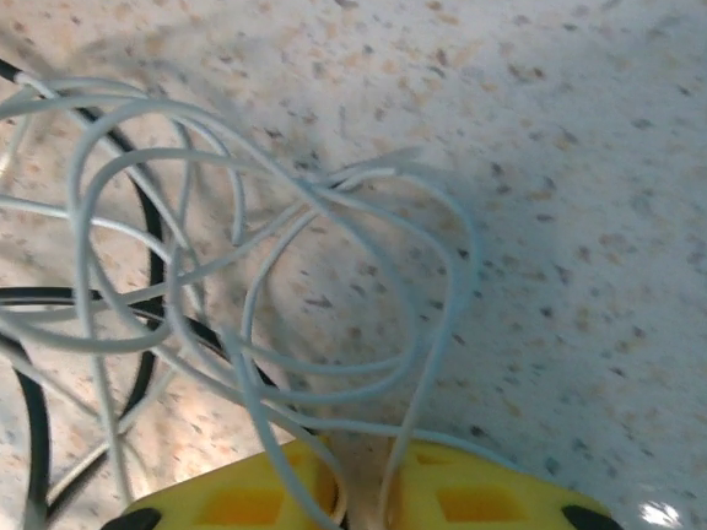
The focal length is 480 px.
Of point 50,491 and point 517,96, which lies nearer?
point 517,96

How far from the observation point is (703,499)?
8.0 cm

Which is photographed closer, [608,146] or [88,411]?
[608,146]

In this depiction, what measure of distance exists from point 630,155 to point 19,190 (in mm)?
126

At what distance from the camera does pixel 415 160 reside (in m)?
0.088

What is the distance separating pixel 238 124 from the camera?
9.5cm

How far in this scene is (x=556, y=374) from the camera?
0.277ft

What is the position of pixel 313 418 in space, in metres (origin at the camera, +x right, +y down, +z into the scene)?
(-0.008, 0.031, 0.094)

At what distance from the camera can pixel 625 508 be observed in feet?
0.272

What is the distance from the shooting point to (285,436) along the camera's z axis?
0.096 metres

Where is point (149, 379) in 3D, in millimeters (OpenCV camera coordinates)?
(-45, 25, 103)

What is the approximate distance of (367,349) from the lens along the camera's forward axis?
9.2 centimetres

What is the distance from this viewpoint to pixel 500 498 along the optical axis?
0.225ft

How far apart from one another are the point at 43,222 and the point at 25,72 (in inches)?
1.29

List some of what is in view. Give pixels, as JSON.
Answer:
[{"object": "black cable", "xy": [36, 437]}, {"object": "whitish cables", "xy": [325, 290]}]

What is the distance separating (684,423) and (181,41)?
11.7 centimetres

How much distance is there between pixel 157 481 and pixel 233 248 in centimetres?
5.6
